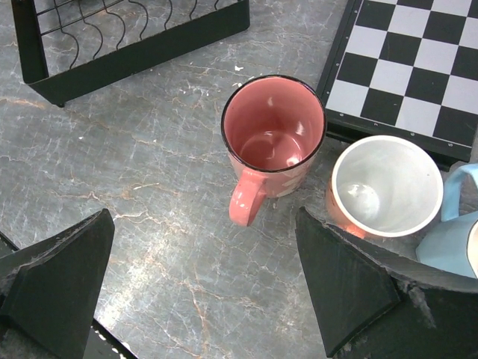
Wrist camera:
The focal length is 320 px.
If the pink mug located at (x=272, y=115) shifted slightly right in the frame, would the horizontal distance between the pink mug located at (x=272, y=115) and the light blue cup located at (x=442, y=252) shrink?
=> yes
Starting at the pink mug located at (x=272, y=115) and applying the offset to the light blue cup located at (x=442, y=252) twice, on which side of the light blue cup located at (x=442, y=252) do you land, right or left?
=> right
